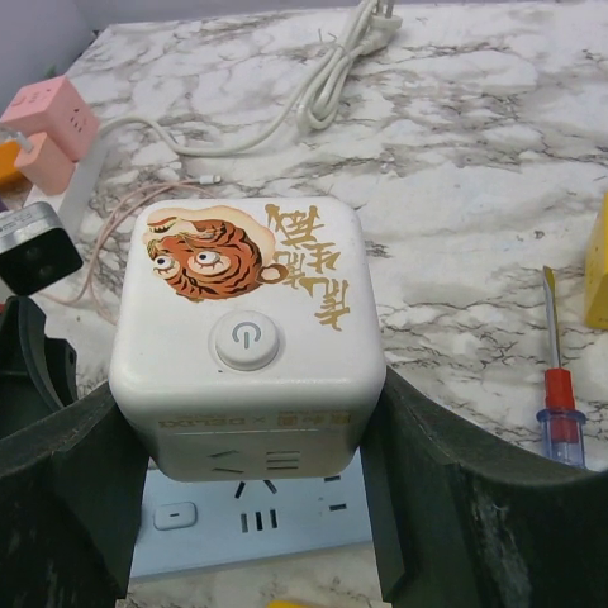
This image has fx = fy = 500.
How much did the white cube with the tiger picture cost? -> Can't tell from the photo
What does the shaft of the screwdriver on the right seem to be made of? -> The screwdriver's shaft seems to be made of metal.
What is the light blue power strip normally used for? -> Powering several electrical devices
how wide would u say the plug near column 248, row 304 is
Tell me briefly. -> It's about 5.4 centimetres across.
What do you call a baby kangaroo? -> A baby kangaroo is called a joey.
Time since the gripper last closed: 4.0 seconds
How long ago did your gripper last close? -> My gripper last closed 4.0 seconds ago.
